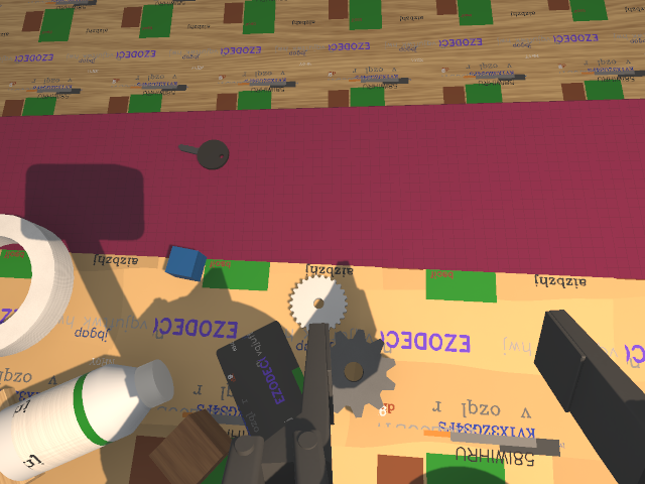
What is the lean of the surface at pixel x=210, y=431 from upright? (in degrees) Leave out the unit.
1
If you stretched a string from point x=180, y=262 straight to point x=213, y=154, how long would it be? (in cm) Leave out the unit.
10.3
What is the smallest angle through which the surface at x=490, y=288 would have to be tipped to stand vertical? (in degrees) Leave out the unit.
90
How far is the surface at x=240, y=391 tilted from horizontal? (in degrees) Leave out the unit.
0
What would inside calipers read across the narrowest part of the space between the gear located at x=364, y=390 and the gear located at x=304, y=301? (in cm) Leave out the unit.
0.4
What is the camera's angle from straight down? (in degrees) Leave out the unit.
16
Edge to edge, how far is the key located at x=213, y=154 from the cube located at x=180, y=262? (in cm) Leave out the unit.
7.6
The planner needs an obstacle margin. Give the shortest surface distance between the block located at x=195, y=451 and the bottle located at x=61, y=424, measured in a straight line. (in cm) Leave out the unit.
1.8
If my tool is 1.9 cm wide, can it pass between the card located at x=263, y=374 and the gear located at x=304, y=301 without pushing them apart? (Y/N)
N.
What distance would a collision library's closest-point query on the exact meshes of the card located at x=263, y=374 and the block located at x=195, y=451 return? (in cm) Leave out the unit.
1.1
